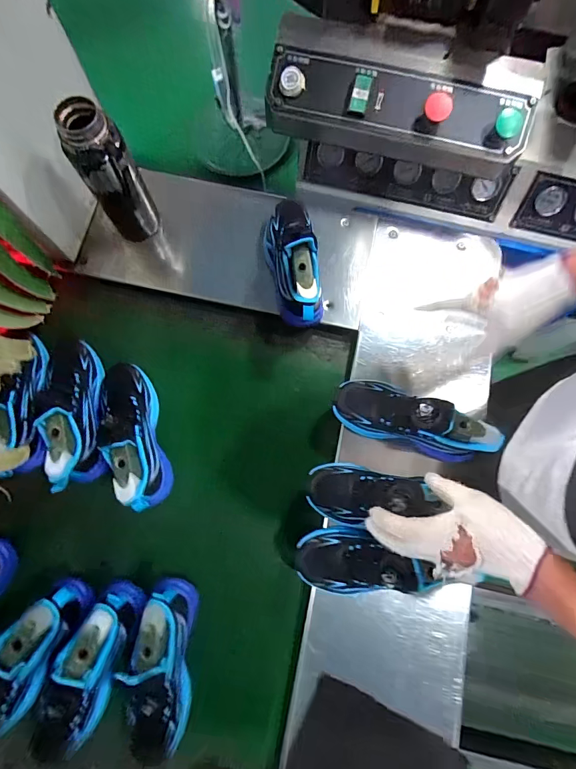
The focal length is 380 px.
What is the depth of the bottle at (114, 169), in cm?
62.0
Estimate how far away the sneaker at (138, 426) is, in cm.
61.0
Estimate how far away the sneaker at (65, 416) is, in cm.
60.0
